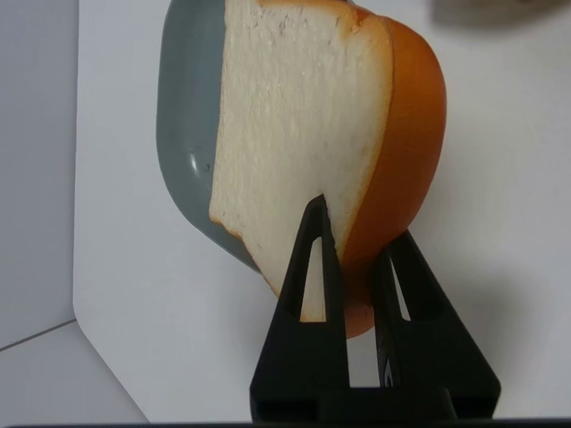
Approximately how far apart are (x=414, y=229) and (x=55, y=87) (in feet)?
1.056

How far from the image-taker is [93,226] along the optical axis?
0.389 m

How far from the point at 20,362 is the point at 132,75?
0.338 metres

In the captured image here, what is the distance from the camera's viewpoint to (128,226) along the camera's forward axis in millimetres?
341

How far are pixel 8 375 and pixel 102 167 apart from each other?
24.7cm

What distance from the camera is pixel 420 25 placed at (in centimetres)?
14.2

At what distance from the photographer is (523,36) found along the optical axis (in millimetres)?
121

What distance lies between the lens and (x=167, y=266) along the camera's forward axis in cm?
31.0

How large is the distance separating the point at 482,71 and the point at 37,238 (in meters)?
0.418

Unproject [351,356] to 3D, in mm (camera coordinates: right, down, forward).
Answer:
(37, 79, 209)

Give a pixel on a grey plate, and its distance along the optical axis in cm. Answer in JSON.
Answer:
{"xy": [185, 137], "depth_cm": 22.9}

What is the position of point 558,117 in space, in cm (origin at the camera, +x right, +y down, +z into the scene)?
(9.0, -3.2, 11.8)

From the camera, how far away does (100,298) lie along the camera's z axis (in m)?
0.416

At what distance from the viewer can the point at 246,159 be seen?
0.198 m

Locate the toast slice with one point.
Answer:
[300,137]

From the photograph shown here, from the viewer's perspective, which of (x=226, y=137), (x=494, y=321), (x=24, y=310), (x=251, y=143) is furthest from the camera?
(x=24, y=310)

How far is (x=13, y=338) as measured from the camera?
434 mm

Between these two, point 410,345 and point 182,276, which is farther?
point 182,276

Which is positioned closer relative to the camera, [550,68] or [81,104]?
[550,68]
